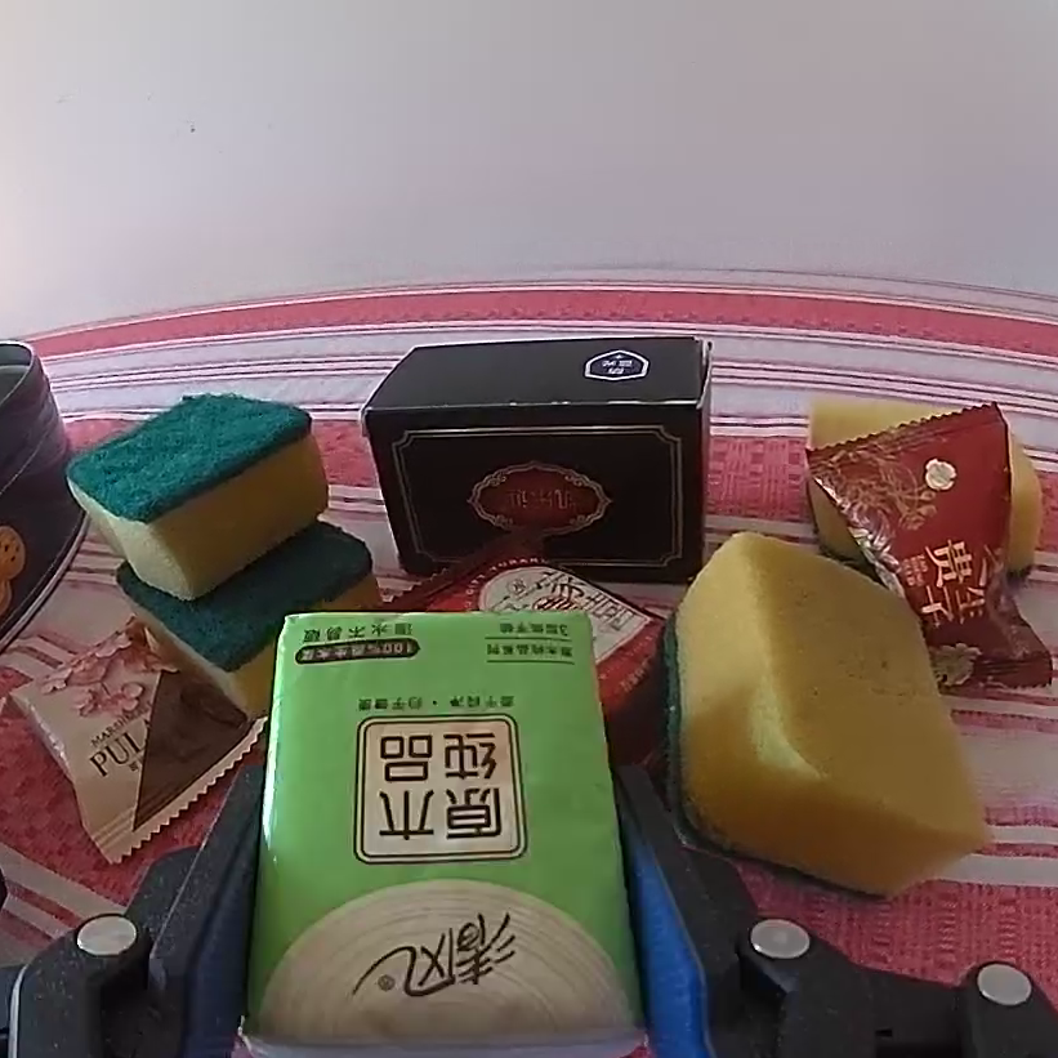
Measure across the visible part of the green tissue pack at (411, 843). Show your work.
Actual size: about 4.4 cm
Edge pixels: (262, 844), (619, 842)
Apparent size = sqrt((619 - 262)^2 + (844 - 842)^2) = 357 px
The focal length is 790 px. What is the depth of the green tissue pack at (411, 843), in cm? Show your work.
Depth = focal length * actual size / apparent size = 790 * 4.4 / 357 = 9.7 cm
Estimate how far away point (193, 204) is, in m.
0.473
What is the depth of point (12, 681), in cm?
22.4
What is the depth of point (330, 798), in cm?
9.5
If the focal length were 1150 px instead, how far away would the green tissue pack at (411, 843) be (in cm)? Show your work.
Depth = focal length * actual size / apparent size = 1150 * 4.4 / 357 = 14.2 cm
